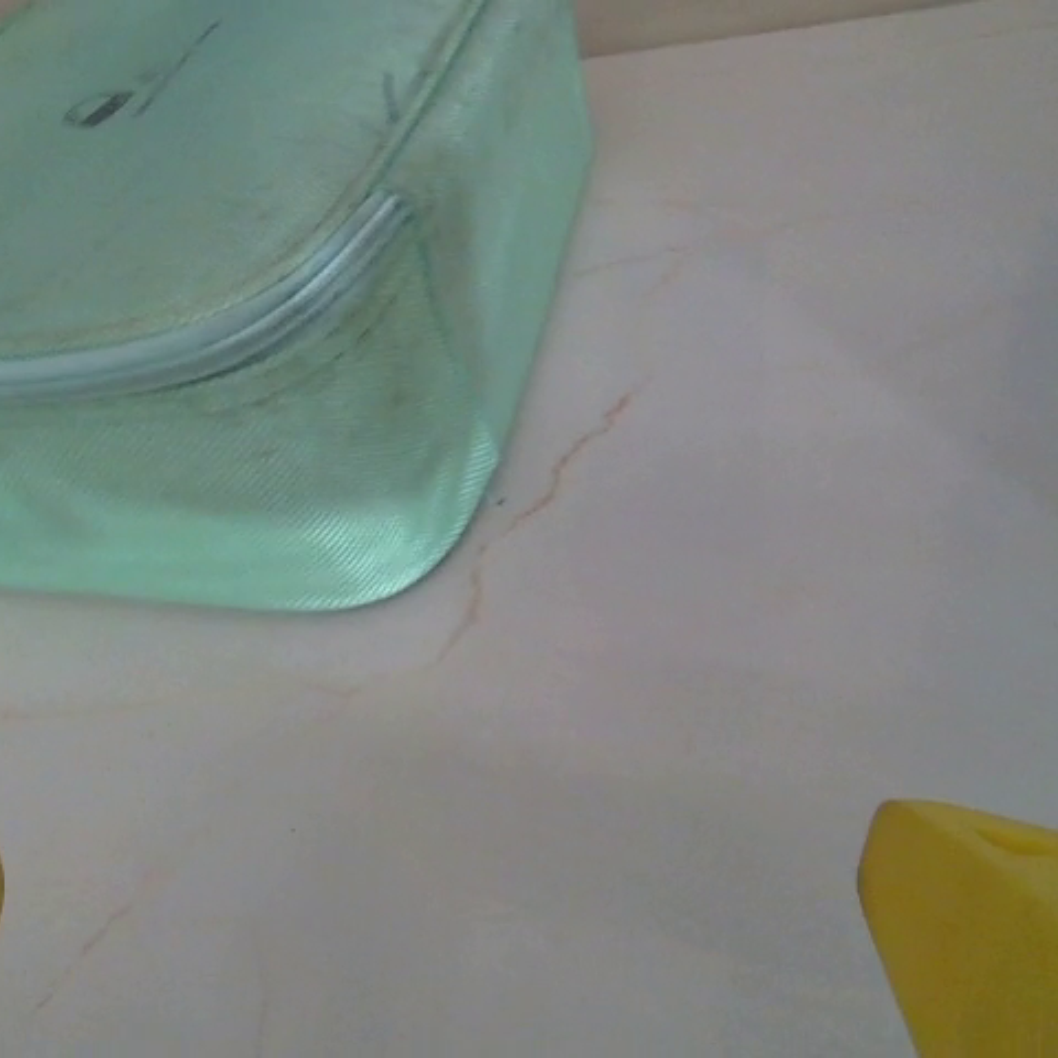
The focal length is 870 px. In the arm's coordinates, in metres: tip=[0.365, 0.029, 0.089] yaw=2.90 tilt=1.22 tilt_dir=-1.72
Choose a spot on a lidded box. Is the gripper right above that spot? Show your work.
Lidded box: pixel (146, 331)
Spot straight below the gripper: (533, 1028)
Error right in the picture ≈ -0.046 m
Error up in the picture ≈ 0.092 m
Picture right, in the arm's axes = (cos(yaw), sin(yaw)) = (cos(2.90), sin(2.90)) = (-0.971, 0.239)
Picture up, in the arm's axes = (-sin(yaw), cos(yaw)) = (-0.239, -0.971)
Move = error right × picture right + error up × picture up = -0.046 × (-0.971, 0.239) + 0.092 × (-0.239, -0.971) = (0.023, -0.100) m
Goal = tip + move = (0.365, 0.029) + (0.023, -0.100) = (0.388, -0.071) m
Distance to move = √(0.023² + (-0.100)²) = 0.103 m
Lined up (within 0.02 m)? 0.103 ≥ 0.02, so no
